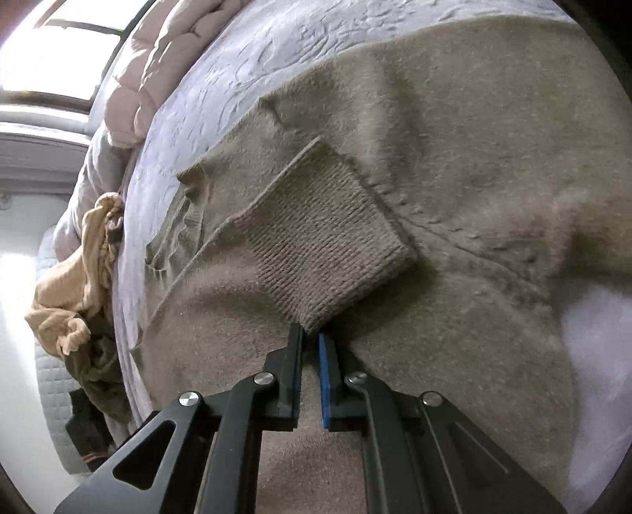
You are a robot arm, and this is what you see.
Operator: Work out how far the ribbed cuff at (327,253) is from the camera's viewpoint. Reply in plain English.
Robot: Its depth is about 106 mm.
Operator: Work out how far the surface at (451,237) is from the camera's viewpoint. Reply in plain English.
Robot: Its depth is about 75 mm.
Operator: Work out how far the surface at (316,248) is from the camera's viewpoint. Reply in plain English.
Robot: Its depth is about 110 mm.
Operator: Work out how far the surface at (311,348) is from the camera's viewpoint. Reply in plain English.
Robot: Its depth is about 113 mm.
